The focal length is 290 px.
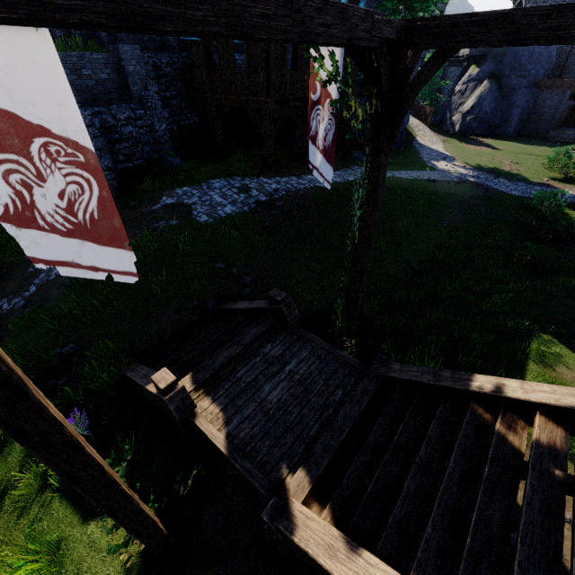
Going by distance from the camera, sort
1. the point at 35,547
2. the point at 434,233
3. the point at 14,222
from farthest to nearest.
the point at 434,233
the point at 35,547
the point at 14,222

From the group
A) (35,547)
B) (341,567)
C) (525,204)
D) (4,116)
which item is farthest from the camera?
(525,204)

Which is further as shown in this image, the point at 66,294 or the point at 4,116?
the point at 66,294

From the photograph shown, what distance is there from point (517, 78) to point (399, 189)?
33.3 m

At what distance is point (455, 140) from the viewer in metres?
34.5

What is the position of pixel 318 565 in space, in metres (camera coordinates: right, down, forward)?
(0.35, 3.14, 3.24)

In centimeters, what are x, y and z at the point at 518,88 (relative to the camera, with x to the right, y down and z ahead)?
(2789, -2399, 3466)

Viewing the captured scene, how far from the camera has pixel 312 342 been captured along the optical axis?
253 inches

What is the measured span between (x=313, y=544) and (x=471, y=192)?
2307 cm

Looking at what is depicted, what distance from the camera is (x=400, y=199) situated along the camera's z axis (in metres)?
16.5

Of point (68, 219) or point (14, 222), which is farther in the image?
point (68, 219)

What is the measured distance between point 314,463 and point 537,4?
54361 millimetres

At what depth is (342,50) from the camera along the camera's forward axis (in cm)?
413

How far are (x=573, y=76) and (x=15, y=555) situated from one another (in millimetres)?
60046

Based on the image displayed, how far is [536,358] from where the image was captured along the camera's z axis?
9086mm

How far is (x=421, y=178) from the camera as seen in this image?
21.1 meters

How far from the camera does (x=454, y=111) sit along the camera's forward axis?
38875 millimetres

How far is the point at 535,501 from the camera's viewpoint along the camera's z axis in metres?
3.03

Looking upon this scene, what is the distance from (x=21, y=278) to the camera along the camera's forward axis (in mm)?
10766

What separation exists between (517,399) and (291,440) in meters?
3.36

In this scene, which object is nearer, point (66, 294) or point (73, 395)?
point (73, 395)

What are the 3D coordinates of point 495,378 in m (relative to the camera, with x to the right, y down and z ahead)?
(3.18, 1.39, 4.39)

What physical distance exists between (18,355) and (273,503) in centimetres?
790
